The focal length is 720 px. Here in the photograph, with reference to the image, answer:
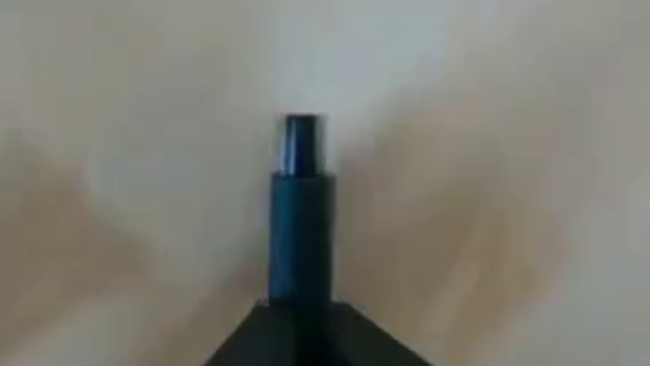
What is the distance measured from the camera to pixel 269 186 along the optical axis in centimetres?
13.5

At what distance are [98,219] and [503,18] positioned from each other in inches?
3.40

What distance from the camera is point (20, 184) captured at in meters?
0.123

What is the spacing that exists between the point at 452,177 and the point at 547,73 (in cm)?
2.8

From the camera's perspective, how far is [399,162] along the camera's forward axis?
0.141m

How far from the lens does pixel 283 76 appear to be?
0.134 metres

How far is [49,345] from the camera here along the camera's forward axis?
4.99 inches

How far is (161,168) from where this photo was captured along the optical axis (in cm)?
12.9

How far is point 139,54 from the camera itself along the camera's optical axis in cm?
12.7

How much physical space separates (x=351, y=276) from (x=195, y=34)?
0.180ft

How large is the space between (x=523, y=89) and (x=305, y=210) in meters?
0.052

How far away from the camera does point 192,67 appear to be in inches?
5.09

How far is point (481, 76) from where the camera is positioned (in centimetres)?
14.4

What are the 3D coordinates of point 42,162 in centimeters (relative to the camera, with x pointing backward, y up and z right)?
(-12.4, 0.4, -5.1)

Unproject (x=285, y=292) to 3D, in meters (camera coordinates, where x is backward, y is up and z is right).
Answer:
(-0.127, -0.019, -0.007)

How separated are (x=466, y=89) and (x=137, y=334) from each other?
0.079 meters

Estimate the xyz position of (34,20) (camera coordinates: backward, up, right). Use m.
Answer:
(-0.121, 0.029, -0.051)

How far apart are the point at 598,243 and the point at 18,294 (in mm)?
116
